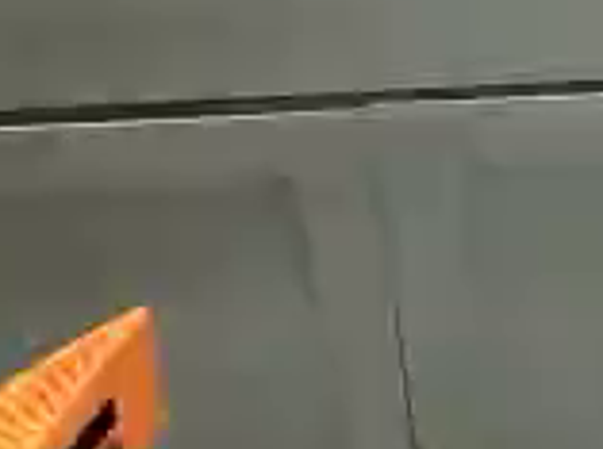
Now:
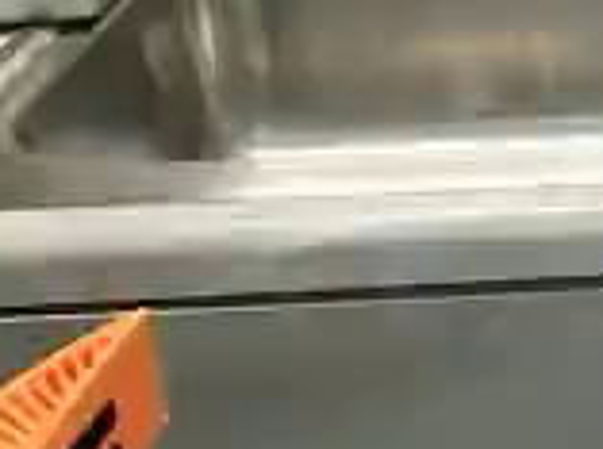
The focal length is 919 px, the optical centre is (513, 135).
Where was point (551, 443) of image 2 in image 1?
out of view
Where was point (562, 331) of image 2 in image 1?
out of view
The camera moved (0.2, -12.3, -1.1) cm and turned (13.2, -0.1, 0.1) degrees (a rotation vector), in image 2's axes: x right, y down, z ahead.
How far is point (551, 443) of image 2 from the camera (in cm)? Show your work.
Same point in image 1: out of view, so can't triangulate
Depth ≈ 47.7 cm
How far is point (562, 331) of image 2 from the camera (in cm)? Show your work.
Same point in image 1: out of view, so can't triangulate
Depth ≈ 45.0 cm
